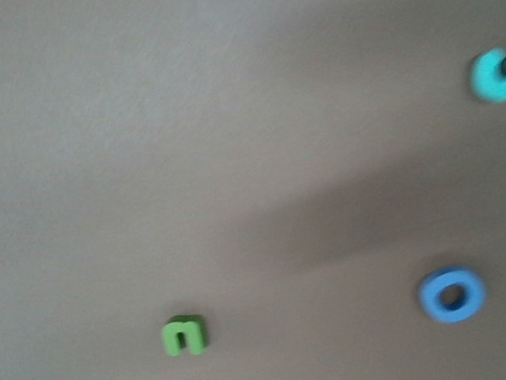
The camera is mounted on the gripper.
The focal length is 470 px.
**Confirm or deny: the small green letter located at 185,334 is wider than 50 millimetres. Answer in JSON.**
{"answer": false}

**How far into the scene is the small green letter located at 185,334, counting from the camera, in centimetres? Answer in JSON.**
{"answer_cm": 28.8}

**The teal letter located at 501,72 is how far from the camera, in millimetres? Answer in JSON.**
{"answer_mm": 221}

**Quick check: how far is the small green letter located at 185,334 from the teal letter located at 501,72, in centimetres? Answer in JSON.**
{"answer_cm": 22.6}

